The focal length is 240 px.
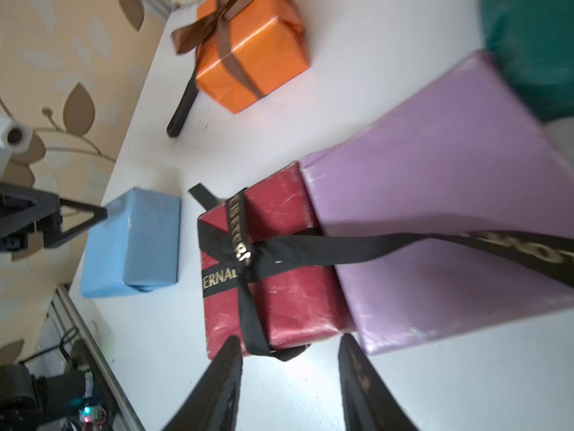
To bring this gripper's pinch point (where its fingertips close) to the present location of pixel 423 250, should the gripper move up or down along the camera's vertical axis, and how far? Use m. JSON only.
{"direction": "up", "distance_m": 0.030}

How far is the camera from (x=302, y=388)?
244 mm

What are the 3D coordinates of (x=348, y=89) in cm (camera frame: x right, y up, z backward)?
(7.3, 13.8, -28.2)

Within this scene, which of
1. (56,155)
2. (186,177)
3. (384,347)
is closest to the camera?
(384,347)

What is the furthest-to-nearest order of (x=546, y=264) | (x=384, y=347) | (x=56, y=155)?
(x=56, y=155), (x=384, y=347), (x=546, y=264)

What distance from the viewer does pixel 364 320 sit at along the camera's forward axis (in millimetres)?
155

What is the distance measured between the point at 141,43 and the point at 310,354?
82.0cm

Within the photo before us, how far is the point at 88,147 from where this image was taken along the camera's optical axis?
62.5 centimetres

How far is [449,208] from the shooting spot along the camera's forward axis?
0.141 meters

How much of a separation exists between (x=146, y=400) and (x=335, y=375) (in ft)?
1.021

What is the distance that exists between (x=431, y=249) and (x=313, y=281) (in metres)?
0.079

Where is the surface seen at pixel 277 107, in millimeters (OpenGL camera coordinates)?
(-12, 141, -335)

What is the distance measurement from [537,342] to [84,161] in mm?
866

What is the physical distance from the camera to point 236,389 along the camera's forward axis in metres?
0.090

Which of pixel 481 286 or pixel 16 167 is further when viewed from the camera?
pixel 16 167

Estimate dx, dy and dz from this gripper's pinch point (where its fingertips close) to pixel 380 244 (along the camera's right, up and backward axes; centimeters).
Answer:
(5.9, 3.2, -5.7)

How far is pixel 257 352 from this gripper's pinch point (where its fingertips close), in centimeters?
10.7

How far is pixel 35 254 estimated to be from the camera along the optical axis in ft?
1.957

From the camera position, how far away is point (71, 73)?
56.6 centimetres

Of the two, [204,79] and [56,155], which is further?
[56,155]

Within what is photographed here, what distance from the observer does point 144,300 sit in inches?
16.32

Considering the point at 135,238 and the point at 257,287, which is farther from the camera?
the point at 135,238

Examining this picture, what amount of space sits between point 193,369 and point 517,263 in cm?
35.5

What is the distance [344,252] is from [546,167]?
11.2 centimetres

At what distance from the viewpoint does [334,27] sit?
0.312 meters

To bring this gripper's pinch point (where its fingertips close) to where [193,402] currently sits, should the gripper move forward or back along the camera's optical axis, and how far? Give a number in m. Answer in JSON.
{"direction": "back", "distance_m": 0.032}

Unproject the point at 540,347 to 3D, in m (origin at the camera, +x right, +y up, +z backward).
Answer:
(0.172, -0.083, -0.165)
